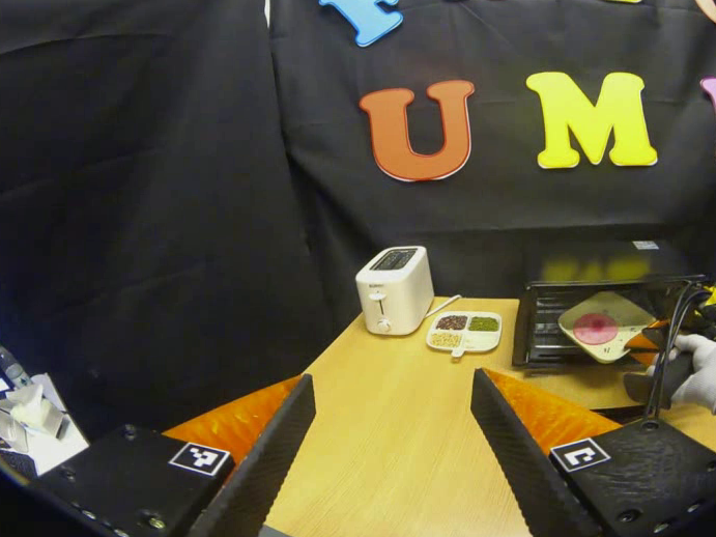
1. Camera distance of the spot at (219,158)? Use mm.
731 millimetres
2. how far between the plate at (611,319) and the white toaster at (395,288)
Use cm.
41.8 centimetres
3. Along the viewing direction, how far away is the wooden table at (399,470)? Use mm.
361 millimetres
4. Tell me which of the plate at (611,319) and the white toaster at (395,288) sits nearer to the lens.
the plate
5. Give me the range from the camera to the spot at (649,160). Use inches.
21.1 inches
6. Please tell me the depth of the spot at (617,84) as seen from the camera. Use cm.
49.6 centimetres
